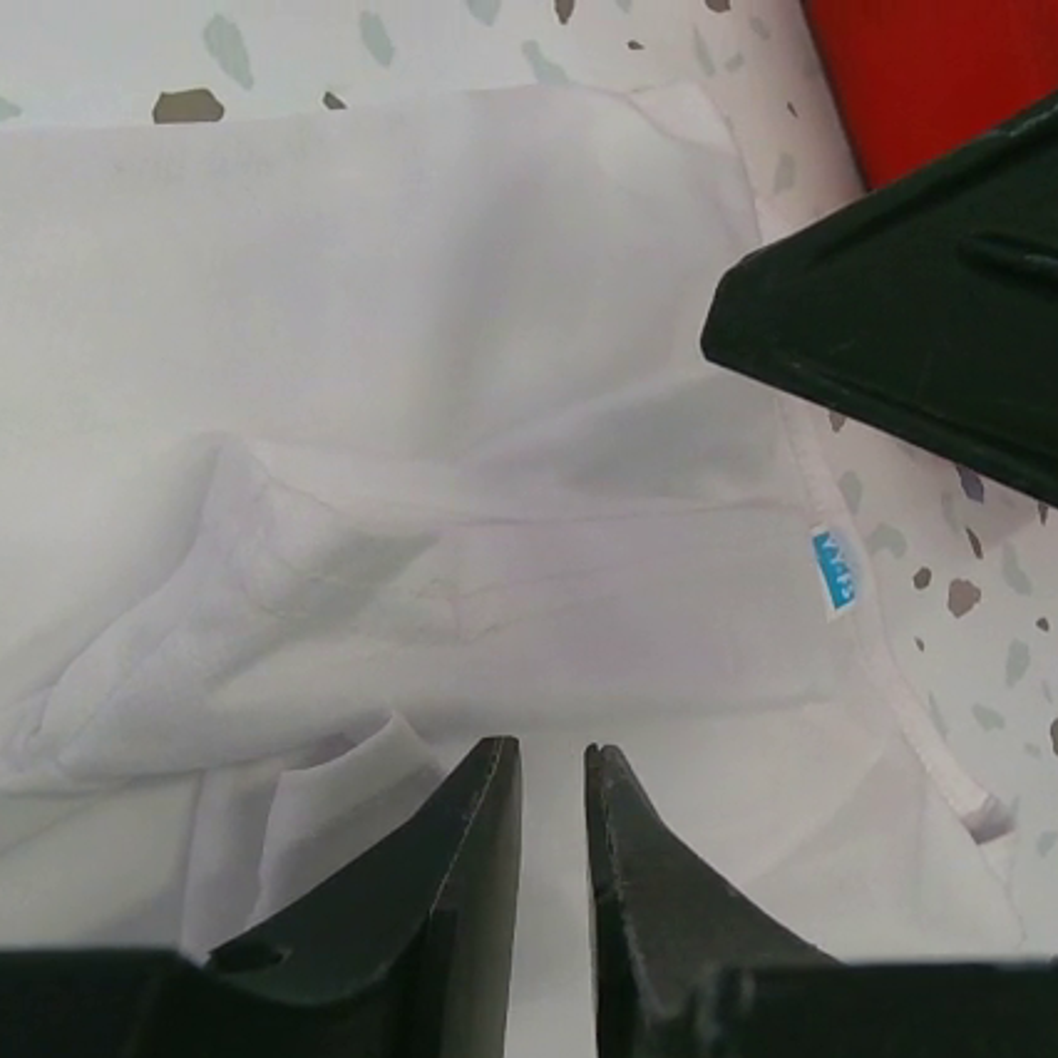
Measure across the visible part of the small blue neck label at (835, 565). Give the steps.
True size ≈ 2.2 cm
Edges: (826, 530), (846, 607)
Apparent size = √((846 − 826)² + (607 − 530)²) = 80 px
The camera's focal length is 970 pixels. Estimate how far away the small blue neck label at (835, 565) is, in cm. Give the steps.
Depth = focal length × true size ÷ apparent size = 970 × 2.2 ÷ 80 = 26.7 cm
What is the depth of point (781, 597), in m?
0.24
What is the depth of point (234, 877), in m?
0.16
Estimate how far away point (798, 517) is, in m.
0.25
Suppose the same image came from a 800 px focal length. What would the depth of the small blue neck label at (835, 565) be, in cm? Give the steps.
Depth = focal length × true size ÷ apparent size = 800 × 2.2 ÷ 80 = 22.0 cm
